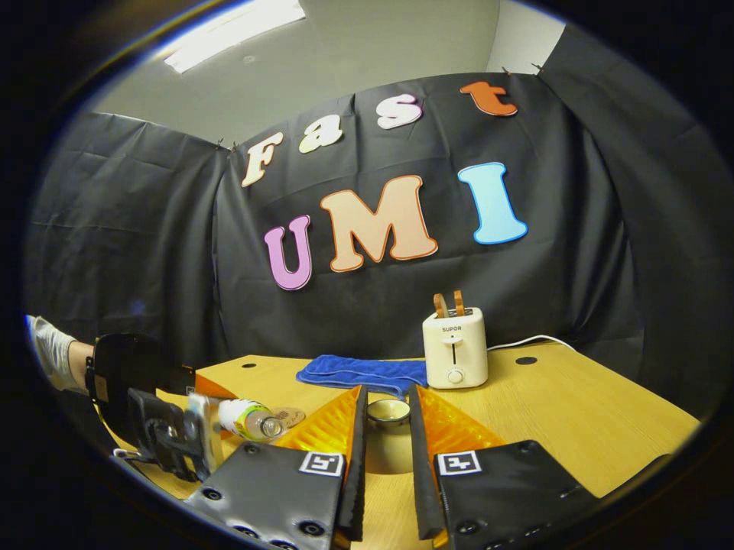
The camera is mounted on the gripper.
- What's the z-distance of pixel (442, 143) from the camera in cm? Digits only.
= 78.7
- What's the z-distance of the teacup lid at (388, 412) from the camera in cm? Digits only.
= 11.9
- What's the z-distance of pixel (403, 169) from the camera in cm? Digits only.
= 82.6
- What's the z-distance of pixel (211, 220) from the camera in cm? Digits only.
= 115.2
- What's the z-distance of pixel (323, 123) from the camera in cm? Digits only.
= 104.7
- What's the z-distance of pixel (544, 335) from the camera in cm? Digits only.
= 54.2
- From the camera, how far is pixel (277, 228) in cm? Digits only.
= 99.5
- Camera-to-pixel (362, 198) range in cm? Digits only.
= 86.5
